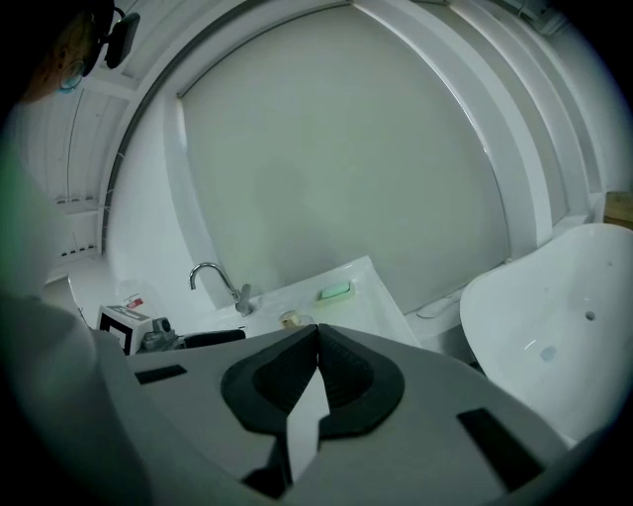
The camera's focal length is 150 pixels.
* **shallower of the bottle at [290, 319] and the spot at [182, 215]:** The bottle at [290, 319].
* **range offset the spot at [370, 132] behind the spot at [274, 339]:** 45 centimeters.
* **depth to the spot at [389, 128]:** 51 centimeters.
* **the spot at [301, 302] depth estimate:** 51 centimeters.
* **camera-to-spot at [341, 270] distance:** 52 centimeters.
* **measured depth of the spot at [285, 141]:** 59 centimeters.
